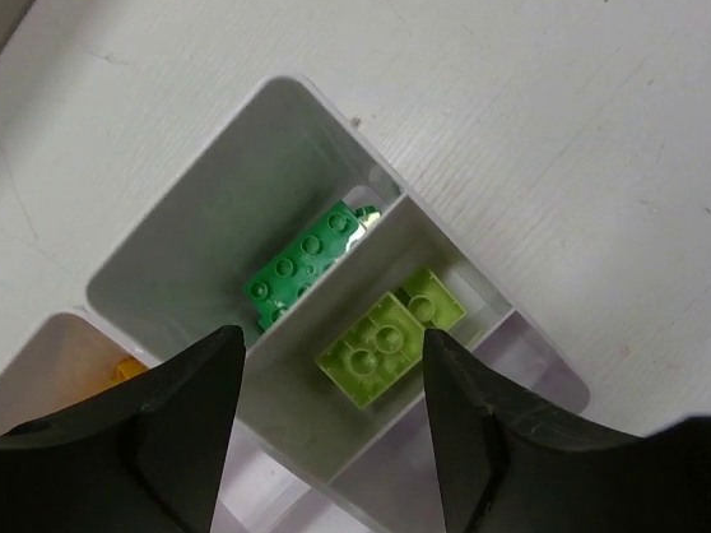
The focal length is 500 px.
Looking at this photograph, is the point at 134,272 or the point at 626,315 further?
the point at 626,315

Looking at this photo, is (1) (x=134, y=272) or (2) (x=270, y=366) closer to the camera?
(1) (x=134, y=272)

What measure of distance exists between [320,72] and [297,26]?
0.030 meters

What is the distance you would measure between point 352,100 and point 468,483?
0.755 ft

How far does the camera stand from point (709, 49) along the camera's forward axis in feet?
0.804

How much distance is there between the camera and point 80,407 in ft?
0.283

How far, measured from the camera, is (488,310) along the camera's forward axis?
9.91 inches

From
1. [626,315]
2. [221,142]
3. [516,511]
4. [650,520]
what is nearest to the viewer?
[650,520]

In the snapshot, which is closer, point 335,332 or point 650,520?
point 650,520

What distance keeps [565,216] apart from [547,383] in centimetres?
8.4

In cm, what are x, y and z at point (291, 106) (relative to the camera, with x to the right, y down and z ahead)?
(-2.0, -4.9, 15.4)

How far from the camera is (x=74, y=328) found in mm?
161

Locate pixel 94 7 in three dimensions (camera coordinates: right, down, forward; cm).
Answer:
(-16.1, -16.0, 30.9)

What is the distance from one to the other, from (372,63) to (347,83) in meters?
0.017

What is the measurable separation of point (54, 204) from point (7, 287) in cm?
6.3

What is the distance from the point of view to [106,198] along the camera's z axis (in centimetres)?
30.2

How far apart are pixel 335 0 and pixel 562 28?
0.399 feet

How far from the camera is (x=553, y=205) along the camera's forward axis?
0.837 ft

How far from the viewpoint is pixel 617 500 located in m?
0.046

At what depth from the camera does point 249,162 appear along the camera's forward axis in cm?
16.4

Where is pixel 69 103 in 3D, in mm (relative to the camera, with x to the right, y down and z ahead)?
(-178, -101, 310)

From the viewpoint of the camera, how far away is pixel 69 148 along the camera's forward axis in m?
0.308

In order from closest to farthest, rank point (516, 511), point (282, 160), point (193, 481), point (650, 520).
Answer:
point (650, 520) < point (516, 511) < point (193, 481) < point (282, 160)
